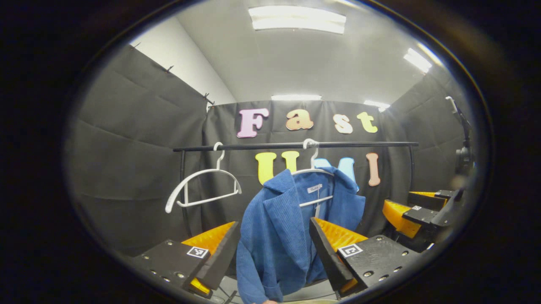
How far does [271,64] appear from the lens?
5.857 ft

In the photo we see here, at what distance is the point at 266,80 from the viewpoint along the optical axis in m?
2.260

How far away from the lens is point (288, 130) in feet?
3.724

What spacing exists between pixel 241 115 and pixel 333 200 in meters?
1.166

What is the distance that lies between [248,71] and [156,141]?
207.8 centimetres

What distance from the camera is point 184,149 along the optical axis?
439 millimetres

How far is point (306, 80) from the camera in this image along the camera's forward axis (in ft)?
6.941

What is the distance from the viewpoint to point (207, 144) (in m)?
1.134

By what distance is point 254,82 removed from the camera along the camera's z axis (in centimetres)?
232.1

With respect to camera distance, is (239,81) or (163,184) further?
(239,81)

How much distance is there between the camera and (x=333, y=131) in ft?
3.329

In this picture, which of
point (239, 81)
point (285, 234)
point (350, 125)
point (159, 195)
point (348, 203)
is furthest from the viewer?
point (239, 81)

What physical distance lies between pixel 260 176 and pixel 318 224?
0.904m

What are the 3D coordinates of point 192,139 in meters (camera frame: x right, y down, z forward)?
(-0.707, -0.145, 1.064)

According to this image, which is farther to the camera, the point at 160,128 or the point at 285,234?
the point at 160,128

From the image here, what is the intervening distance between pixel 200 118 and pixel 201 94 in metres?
0.328

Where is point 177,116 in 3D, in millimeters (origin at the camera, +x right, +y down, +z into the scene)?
(-787, -358, 901)

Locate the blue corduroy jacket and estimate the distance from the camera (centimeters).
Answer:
(281, 228), 22.3 centimeters
